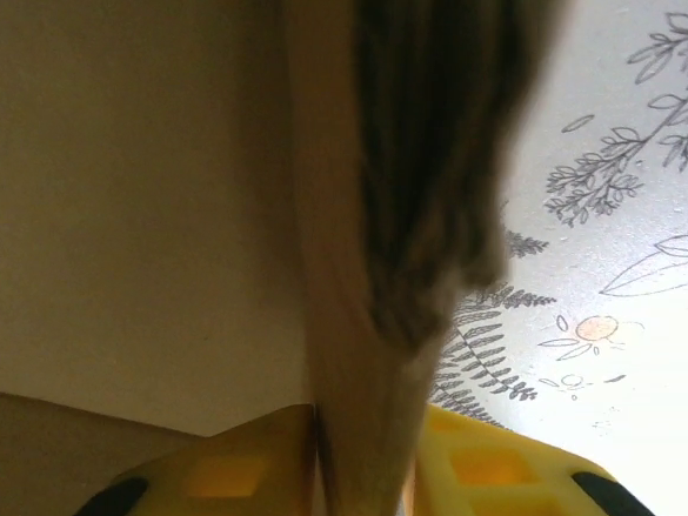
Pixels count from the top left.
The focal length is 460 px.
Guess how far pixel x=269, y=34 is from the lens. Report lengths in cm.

8.2 cm or so.

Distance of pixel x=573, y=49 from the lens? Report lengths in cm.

7.8 cm.

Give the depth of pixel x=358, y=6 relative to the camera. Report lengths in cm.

Roughly 7.7 cm from the viewpoint.

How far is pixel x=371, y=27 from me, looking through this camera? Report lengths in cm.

Depth: 7.9 cm.

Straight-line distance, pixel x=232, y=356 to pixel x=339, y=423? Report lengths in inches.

I'd say 2.4 in.

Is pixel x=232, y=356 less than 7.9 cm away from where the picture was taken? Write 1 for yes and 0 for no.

0

